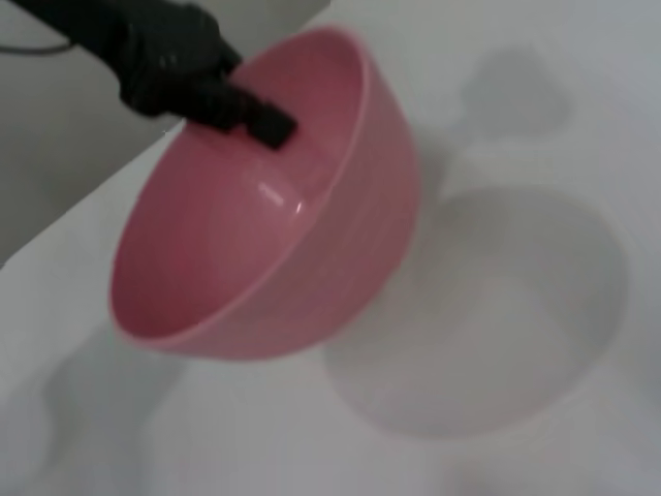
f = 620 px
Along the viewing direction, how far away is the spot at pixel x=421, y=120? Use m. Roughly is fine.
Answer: roughly 0.40 m
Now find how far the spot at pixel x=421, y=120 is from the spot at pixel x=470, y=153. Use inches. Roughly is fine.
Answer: roughly 2 in
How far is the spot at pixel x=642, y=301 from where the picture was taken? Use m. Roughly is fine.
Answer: roughly 0.26 m
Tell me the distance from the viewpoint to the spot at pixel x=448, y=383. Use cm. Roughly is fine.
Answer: roughly 28 cm
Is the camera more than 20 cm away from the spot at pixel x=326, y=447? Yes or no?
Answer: yes
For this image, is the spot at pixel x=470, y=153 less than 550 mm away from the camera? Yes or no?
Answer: yes
